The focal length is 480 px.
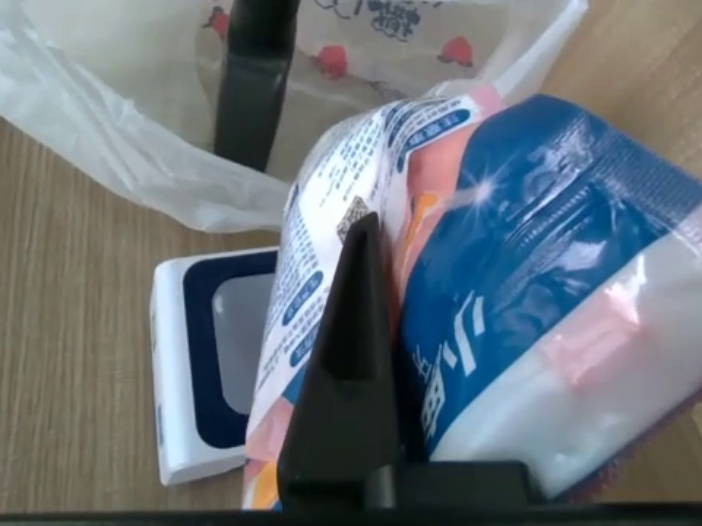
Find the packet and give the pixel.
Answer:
(549, 322)

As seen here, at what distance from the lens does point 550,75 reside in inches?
16.83

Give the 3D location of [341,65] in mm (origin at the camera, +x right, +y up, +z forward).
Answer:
(-8, 163, 389)

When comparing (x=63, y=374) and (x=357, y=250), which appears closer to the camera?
(x=357, y=250)

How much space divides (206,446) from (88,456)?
0.071 metres

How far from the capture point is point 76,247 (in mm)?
259

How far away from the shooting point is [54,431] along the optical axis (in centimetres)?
21.6

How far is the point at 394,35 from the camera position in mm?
381

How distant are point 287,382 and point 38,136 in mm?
236

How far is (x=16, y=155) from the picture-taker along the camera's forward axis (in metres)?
0.271

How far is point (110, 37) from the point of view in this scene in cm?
29.5

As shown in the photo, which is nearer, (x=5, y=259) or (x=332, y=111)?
(x=5, y=259)

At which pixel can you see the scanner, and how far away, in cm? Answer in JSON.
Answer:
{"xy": [218, 364], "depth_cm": 19.9}

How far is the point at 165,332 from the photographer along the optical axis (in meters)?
0.203

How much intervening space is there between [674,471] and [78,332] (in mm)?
384

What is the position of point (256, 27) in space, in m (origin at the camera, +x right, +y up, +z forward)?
(-0.046, 0.116, 0.232)

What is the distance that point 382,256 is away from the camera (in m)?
0.101

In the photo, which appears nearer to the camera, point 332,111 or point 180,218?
point 180,218

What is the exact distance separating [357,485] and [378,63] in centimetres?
37.8
